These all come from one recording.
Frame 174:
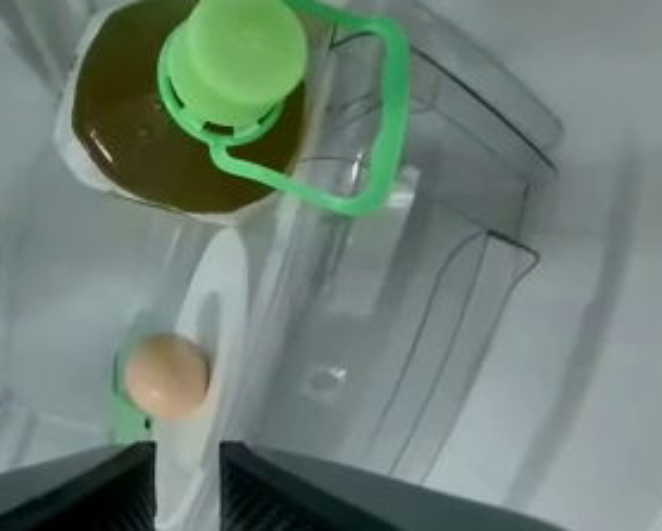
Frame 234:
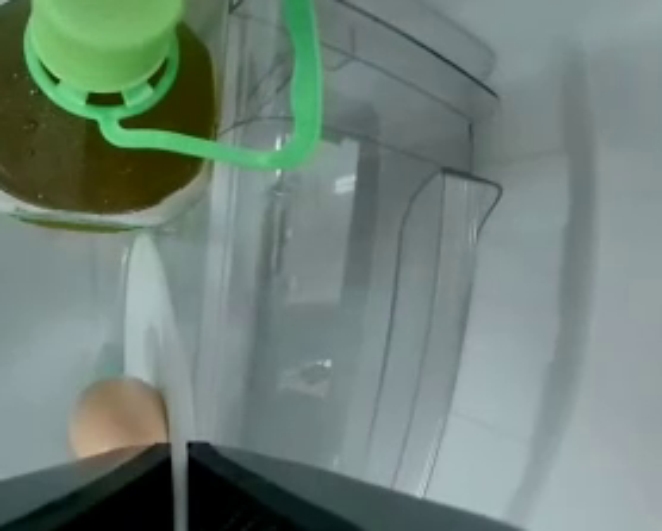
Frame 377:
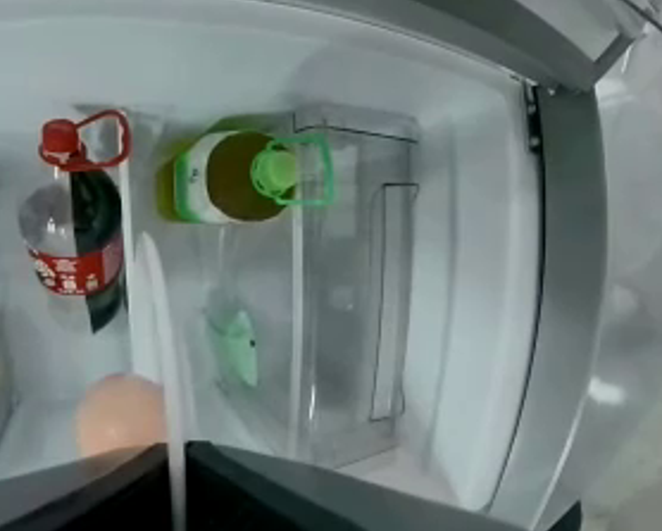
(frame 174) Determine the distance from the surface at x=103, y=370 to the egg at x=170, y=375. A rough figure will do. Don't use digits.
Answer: Thirty centimetres.
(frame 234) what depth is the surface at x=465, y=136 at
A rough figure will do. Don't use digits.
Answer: Twenty centimetres.
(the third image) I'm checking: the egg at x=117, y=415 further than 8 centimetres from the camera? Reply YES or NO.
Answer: YES.
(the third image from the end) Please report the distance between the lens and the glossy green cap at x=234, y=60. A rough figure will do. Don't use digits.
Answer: Seven centimetres.
